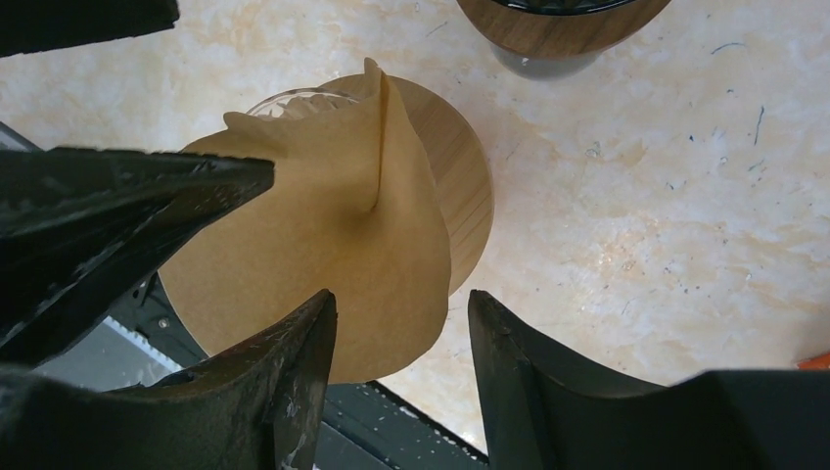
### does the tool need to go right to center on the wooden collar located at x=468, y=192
yes

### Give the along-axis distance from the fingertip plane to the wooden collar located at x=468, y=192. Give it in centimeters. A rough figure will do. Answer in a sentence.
Ignoring sideways offset, the wooden collar located at x=468, y=192 is ahead of the fingertips along the approach axis by 6 cm.

